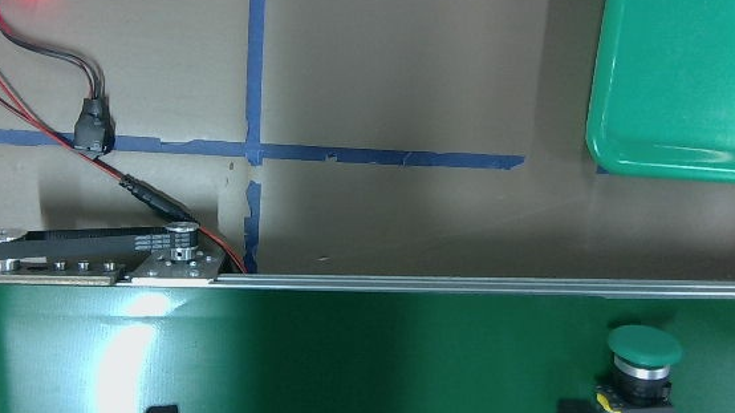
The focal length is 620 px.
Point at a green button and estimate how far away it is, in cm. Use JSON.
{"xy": [644, 345], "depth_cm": 35.9}
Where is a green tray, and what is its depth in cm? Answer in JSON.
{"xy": [664, 89], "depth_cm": 41.7}
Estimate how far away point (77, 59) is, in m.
0.40
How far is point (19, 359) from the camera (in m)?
0.36
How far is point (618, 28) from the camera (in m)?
0.39
